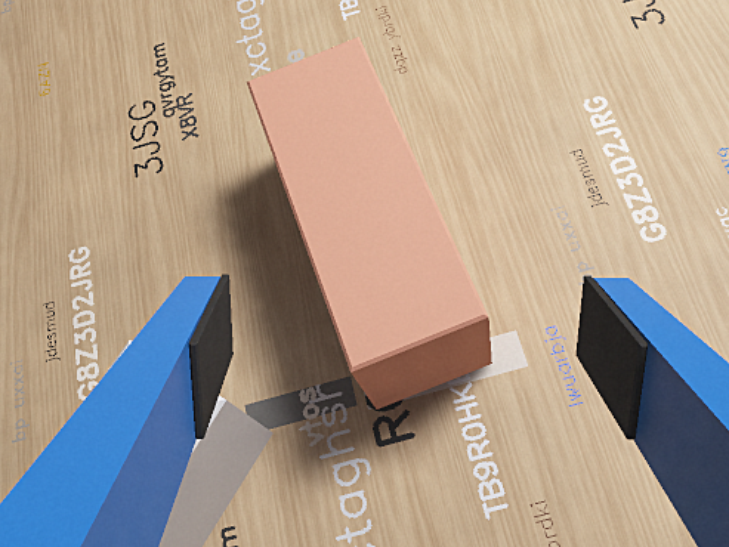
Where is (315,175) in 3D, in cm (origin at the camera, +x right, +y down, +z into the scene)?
(-1.7, -3.4, 26.6)

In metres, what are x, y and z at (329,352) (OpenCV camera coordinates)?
(-0.014, 0.030, 0.298)

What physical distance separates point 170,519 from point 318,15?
0.24 metres

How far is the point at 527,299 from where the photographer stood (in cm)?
29.3

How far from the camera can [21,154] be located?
361 millimetres

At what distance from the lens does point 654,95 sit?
31.7cm

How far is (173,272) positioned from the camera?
0.32m

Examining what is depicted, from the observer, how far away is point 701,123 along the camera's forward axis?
309 mm

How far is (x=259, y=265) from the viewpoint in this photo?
318mm

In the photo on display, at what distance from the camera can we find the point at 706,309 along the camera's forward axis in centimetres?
28.0

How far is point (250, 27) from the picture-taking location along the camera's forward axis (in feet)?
1.21

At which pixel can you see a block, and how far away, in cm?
[371,226], 25.5 cm
